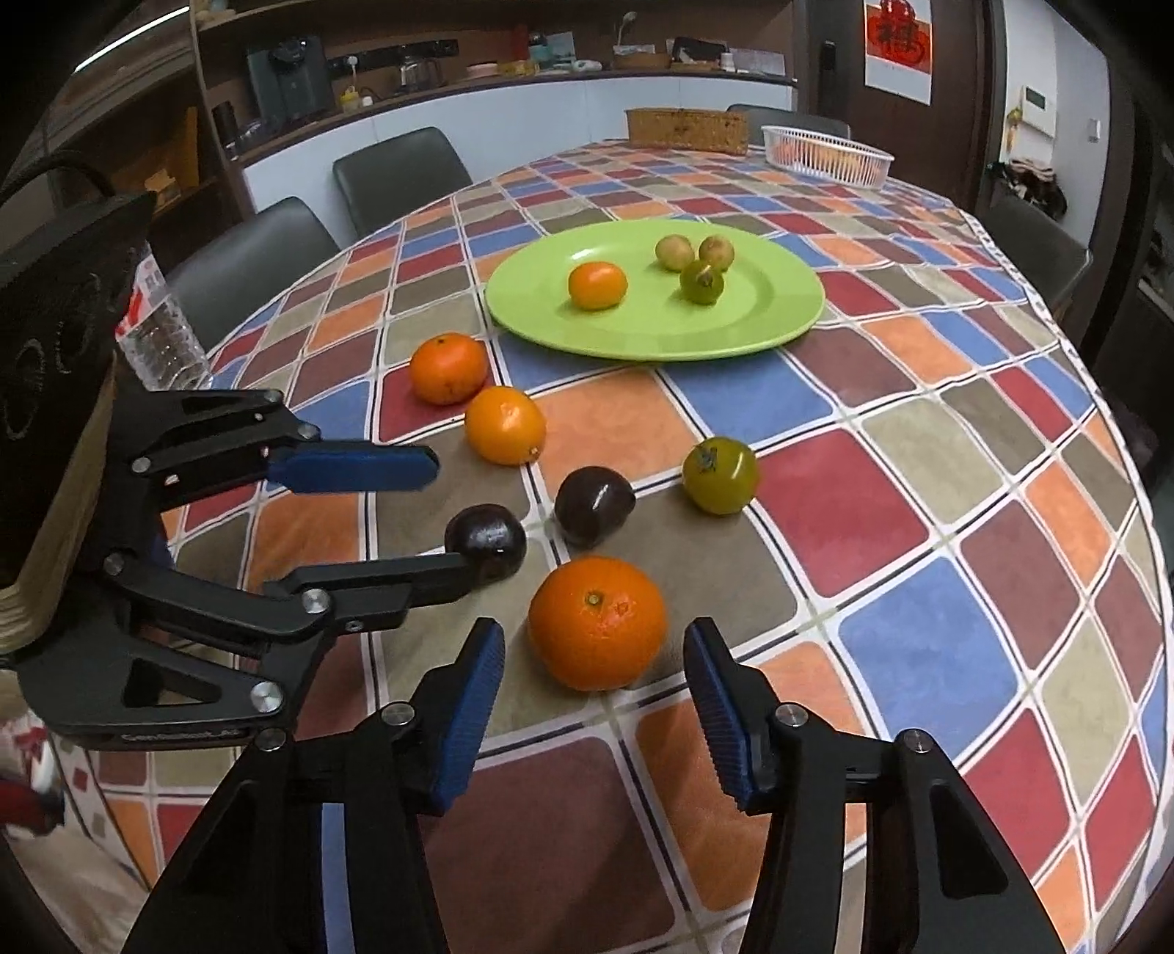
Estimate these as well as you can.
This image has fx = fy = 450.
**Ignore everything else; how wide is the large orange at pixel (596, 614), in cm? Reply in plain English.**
The breadth of the large orange at pixel (596, 614) is about 3.7cm.

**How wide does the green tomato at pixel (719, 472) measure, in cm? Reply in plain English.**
In reality, the green tomato at pixel (719, 472) is 2.7cm wide.

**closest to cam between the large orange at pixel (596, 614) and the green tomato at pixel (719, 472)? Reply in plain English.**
Of the two, the large orange at pixel (596, 614) and the green tomato at pixel (719, 472), the one nearest the camera is the large orange.

